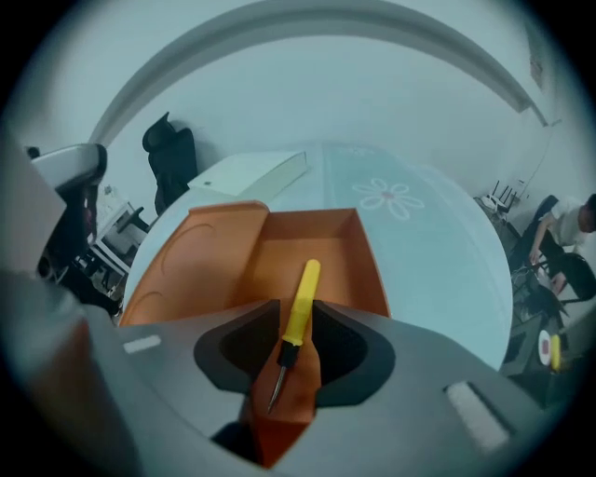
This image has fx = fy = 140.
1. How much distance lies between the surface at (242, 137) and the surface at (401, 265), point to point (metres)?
1.009
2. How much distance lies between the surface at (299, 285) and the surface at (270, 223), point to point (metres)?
0.099
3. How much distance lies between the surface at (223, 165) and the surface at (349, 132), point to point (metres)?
0.732
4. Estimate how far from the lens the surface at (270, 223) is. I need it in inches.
8.0
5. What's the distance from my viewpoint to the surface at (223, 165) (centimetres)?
42.8
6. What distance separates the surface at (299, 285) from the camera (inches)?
6.3
